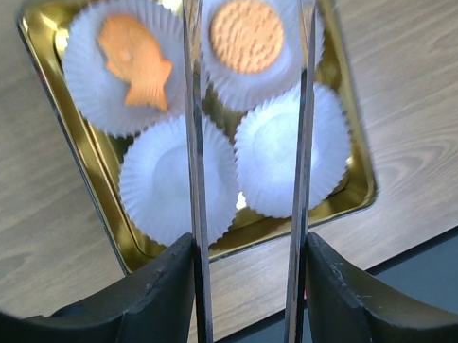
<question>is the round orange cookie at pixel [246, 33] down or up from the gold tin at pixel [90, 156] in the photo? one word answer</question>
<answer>Up</answer>
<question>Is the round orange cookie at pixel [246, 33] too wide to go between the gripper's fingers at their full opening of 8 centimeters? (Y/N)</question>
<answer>N</answer>
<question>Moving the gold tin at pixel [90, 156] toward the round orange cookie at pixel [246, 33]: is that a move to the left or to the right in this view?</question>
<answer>Right</answer>
